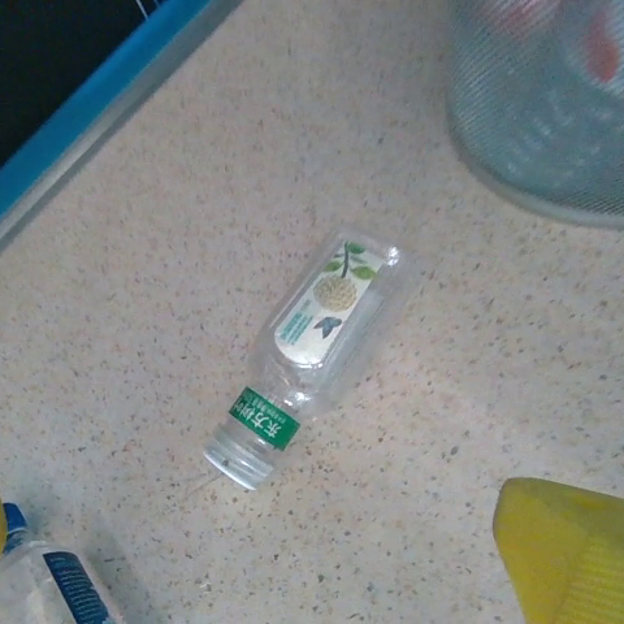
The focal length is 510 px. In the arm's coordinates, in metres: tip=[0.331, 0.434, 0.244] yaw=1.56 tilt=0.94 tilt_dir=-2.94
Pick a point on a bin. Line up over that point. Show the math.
Bin: at (564, 117)
Going straight down, the gripper lands at: (356, 545)
Offset right in the image ≈ 0.132 m
Offset up in the image ≈ 0.193 m
Image right, in the arm's axes = (cos(yaw), sin(yaw)) = (cos(1.56), sin(1.56)) = (0.011, 1.000)
Image up, in the arm's axes = (-sin(yaw), cos(yaw)) = (-1.000, 0.011)
Move = offset right × image right + offset up × image up = 0.132 × (0.011, 1.000) + 0.193 × (-1.000, 0.011) = (-0.192, 0.134) m
Goal = tip + move = (0.331, 0.434) + (-0.192, 0.134) = (0.139, 0.568) m
Length of the move = √((-0.192)² + 0.134²) = 0.234 m
Lined up before the move (within 0.02 m)? 0.234 ≥ 0.02, so no
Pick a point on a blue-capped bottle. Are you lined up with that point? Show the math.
Blue-capped bottle: at (57, 586)
Going straight down, the gripper lands at: (356, 545)
Offset right in the image ≈ -0.164 m
Offset up in the image ≈ -0.022 m
Image right, in the arm's axes = (cos(yaw), sin(yaw)) = (cos(1.56), sin(1.56)) = (0.011, 1.000)
Image up, in the arm's axes = (-sin(yaw), cos(yaw)) = (-1.000, 0.011)
Move = offset right × image right + offset up × image up = -0.164 × (0.011, 1.000) + (-0.022) × (-1.000, 0.011) = (0.020, -0.164) m
Goal = tip + move = (0.331, 0.434) + (0.020, -0.164) = (0.351, 0.270) m
Length of the move = √(0.020² + (-0.164)²) = 0.165 m
Lined up (within 0.02 m)? 0.165 ≥ 0.02, so no
